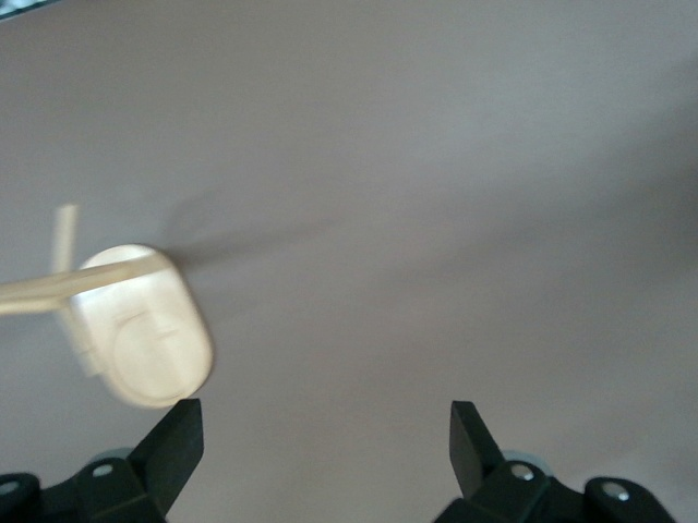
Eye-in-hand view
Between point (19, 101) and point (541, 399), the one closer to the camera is point (19, 101).
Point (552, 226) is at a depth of 594 mm.
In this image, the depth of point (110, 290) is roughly 538 mm.
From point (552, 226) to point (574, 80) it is 202 mm.
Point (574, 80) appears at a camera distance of 577 mm.
